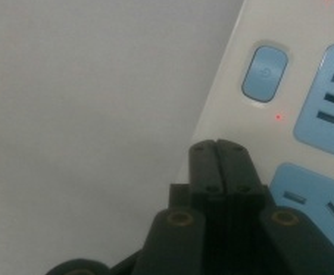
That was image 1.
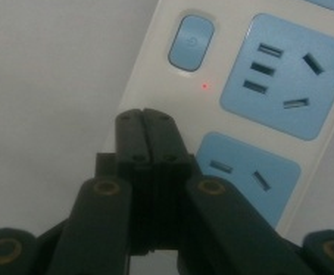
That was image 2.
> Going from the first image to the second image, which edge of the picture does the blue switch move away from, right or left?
right
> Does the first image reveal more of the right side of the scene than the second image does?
no
